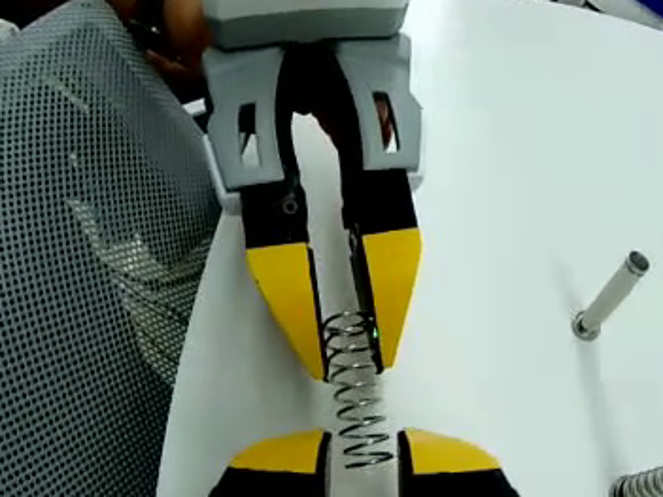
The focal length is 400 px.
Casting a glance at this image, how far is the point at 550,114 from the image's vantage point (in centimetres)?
29.6

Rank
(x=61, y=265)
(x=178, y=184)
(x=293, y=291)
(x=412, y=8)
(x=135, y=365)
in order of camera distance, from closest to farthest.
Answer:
(x=293, y=291), (x=61, y=265), (x=135, y=365), (x=178, y=184), (x=412, y=8)

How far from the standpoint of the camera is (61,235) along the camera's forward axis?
0.17 m

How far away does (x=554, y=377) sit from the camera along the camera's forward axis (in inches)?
6.28

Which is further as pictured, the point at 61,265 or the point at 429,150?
the point at 429,150

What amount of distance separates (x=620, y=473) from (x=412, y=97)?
190 mm

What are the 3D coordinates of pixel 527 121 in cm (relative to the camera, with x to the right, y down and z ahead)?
(16.0, -10.5, 28.7)

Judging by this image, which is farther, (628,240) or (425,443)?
(628,240)

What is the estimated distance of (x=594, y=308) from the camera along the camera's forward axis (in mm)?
157

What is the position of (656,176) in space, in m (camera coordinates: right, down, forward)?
(0.261, -0.058, 0.240)

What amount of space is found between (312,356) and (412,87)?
27.8 cm

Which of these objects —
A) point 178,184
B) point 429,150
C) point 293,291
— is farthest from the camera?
point 429,150

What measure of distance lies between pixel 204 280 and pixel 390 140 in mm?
129

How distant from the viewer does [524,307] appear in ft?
0.61

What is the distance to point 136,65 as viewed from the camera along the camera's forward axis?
0.20m

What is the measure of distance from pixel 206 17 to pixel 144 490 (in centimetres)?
22.0

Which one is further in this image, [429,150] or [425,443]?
[429,150]

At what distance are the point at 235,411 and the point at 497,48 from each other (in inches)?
17.31

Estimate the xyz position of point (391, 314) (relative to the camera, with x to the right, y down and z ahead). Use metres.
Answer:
(0.020, 0.022, 0.129)

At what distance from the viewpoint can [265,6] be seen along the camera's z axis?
0.12 m

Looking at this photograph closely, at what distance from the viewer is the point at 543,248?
0.679 ft

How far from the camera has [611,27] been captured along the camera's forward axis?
18.73 inches

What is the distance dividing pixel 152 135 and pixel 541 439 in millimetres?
267
